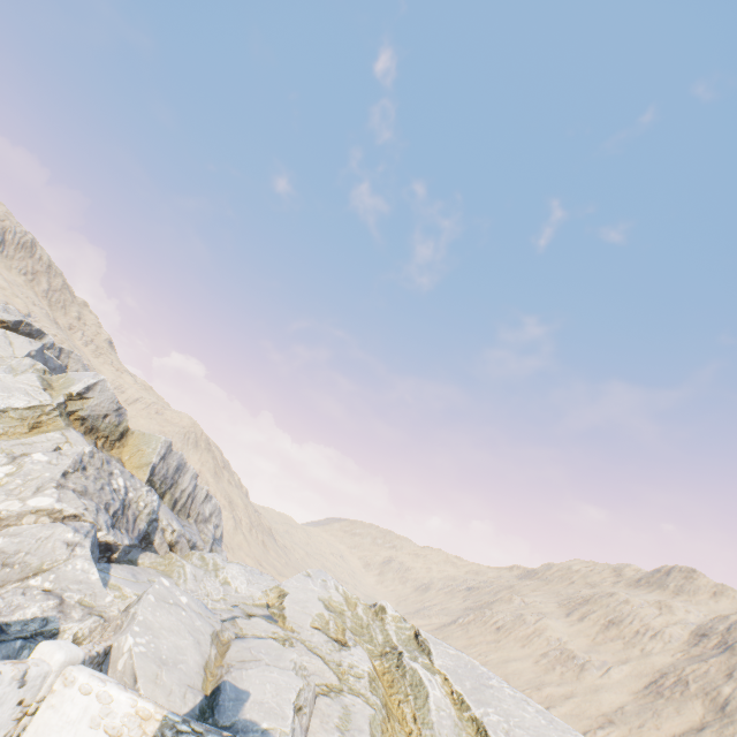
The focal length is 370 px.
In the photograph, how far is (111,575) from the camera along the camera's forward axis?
49.6 feet

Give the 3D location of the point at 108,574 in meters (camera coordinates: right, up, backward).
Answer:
(-10.67, -8.45, -15.15)

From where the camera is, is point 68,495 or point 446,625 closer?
point 68,495

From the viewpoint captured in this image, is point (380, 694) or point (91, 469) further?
point (91, 469)

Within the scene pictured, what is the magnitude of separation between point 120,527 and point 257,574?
25.0 feet

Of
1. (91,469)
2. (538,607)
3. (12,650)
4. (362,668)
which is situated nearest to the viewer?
(12,650)

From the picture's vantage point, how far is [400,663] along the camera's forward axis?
13656mm

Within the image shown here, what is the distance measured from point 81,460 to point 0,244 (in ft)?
304

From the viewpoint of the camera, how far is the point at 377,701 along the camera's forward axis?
11.3 meters

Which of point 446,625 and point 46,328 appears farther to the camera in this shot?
point 446,625

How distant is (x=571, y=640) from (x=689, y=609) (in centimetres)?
2501

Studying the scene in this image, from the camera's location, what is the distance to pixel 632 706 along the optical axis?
1617 inches

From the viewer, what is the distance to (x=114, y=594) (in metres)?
13.9

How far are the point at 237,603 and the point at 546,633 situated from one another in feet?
218

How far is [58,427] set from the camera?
22.5m

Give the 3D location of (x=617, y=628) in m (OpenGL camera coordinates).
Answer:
(41.97, -43.71, -62.03)

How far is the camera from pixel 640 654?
175ft

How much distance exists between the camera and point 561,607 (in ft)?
256

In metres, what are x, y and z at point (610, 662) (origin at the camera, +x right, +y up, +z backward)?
(34.04, -41.32, -51.75)

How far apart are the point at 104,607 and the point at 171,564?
36.0 feet

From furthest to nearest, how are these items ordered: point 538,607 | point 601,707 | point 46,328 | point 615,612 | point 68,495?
point 538,607 → point 615,612 → point 46,328 → point 601,707 → point 68,495

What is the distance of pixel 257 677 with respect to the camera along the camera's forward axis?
9.68 metres

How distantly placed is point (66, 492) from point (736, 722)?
2263 inches
